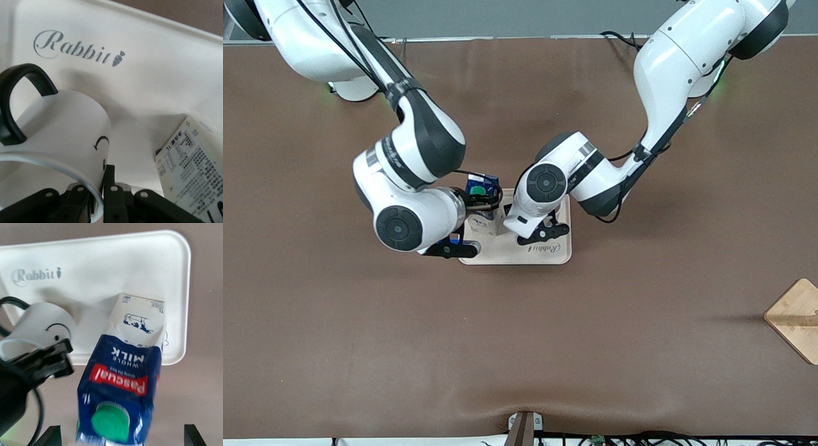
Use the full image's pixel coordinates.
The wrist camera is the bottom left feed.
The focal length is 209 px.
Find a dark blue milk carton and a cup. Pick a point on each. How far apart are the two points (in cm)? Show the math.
Dark blue milk carton: at (125, 368), depth ≈ 21.0 cm
Cup: at (39, 327), depth ≈ 28.4 cm
Difference across the image ≈ 13.2 cm
Depth difference = 28.4 − 21.0 = 7.4 cm
Total distance = √(difference across the image² + depth difference²) = √(13.2² + 7.4²) = 15.1 cm
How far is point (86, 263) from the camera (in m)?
0.306
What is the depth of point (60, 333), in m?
0.308
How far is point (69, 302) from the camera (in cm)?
35.1
